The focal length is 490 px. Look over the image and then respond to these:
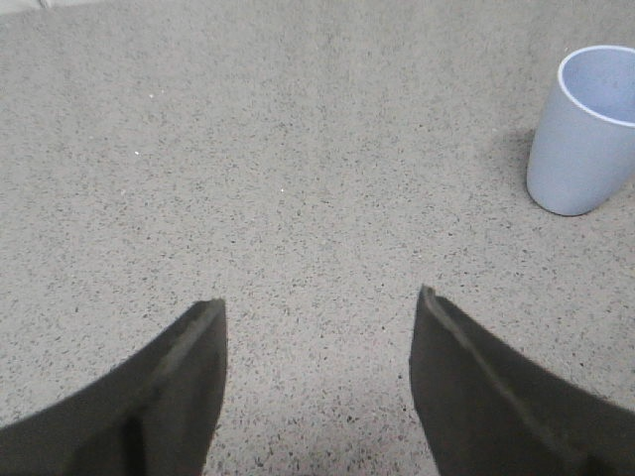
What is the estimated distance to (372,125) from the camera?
440 millimetres

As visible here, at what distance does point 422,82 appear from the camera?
474 mm

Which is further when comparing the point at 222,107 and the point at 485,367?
the point at 222,107

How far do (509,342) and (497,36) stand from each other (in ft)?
1.119

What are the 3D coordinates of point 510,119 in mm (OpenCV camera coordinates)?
(172, -87, 439)

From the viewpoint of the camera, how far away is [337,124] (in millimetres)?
442

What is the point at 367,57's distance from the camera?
1.637 feet

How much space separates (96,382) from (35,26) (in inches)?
23.43

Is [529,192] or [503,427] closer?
[503,427]

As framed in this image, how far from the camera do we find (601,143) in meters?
0.299

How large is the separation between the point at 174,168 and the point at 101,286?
117mm

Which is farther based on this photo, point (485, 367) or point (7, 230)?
point (7, 230)

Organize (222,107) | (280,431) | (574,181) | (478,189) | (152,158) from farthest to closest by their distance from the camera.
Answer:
(222,107)
(152,158)
(478,189)
(574,181)
(280,431)

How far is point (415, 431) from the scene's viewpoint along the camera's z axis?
0.937 ft

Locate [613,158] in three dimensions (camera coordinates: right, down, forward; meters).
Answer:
(0.184, -0.036, 0.305)

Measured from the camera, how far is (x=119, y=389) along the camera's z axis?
0.077 metres

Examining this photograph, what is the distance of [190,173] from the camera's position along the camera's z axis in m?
0.411

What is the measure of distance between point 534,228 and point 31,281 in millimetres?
371

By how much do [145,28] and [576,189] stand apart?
46.0 centimetres

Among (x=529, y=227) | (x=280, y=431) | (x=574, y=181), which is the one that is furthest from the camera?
(x=529, y=227)

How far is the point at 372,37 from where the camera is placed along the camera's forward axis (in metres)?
0.520

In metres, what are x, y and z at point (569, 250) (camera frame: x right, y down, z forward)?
(0.182, 0.025, 0.356)

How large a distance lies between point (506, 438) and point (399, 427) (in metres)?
0.231
